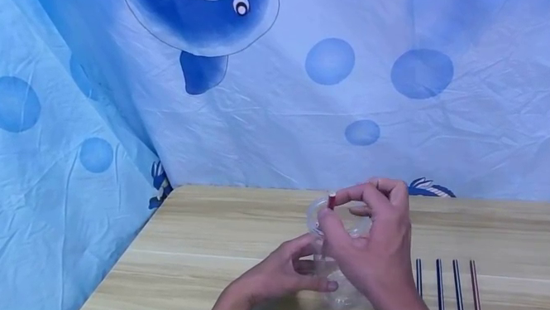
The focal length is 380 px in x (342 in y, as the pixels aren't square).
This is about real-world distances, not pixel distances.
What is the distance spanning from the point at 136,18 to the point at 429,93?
0.439 m

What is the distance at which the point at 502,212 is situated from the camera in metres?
0.609

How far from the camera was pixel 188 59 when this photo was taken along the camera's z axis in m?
0.626

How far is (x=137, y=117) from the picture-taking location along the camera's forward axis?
0.800m

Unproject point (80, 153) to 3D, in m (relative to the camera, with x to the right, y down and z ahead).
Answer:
(-0.284, 0.000, 0.638)

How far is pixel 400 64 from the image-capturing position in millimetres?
543

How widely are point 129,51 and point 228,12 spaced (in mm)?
185

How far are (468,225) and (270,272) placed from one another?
0.350 metres

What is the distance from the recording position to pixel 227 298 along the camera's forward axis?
1.519ft

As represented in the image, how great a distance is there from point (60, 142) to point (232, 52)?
283 mm

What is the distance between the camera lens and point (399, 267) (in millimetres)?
314

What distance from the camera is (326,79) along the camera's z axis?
0.579 m

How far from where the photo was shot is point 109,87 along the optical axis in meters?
0.740

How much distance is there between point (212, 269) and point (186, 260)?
5.3 cm

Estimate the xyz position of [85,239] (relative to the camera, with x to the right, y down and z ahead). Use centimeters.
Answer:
(-29.0, 14.9, 65.4)

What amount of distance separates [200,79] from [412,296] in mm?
485

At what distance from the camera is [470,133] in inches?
22.51

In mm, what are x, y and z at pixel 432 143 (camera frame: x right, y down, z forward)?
(259, -23, 602)
